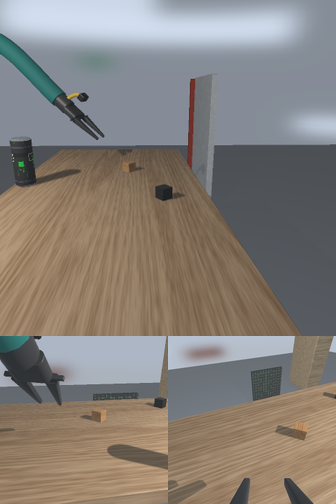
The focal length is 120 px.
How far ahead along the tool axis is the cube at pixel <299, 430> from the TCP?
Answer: 5.7 inches.
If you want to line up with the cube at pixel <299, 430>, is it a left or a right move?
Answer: Right.
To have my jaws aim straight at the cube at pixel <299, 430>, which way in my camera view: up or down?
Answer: Up.
